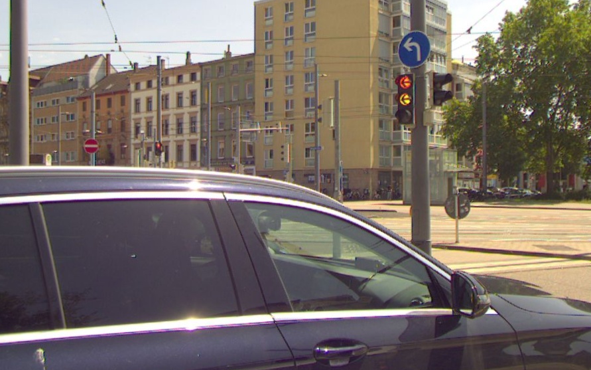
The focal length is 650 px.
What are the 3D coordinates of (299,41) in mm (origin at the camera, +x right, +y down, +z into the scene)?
(305, -15594, 74250)

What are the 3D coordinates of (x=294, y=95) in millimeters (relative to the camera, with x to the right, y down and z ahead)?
(-277, -9791, 74642)

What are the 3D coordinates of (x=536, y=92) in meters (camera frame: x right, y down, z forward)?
(22.45, -8.36, 64.82)

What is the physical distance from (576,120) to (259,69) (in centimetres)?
3418

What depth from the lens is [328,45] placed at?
7194cm

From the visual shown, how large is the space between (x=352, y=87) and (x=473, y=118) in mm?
12589

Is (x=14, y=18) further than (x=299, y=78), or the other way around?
(x=299, y=78)

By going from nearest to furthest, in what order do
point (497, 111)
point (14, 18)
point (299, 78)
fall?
point (14, 18) < point (497, 111) < point (299, 78)

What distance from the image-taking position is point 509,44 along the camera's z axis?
67412mm

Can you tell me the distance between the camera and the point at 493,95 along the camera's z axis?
67.8 metres

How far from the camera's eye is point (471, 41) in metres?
72.6

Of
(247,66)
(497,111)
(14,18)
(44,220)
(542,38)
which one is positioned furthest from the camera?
(247,66)

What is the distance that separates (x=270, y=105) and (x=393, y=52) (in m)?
65.8

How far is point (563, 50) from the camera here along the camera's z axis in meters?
60.2

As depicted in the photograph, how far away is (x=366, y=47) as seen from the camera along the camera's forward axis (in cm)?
6947

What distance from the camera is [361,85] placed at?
69.6 m

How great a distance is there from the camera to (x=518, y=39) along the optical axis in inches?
2662

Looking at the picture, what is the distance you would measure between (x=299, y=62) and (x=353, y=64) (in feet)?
23.1

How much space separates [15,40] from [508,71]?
66336 mm

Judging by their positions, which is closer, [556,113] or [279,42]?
[556,113]

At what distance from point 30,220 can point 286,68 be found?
245 feet

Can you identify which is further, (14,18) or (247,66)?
(247,66)

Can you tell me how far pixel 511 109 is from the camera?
69.2 meters
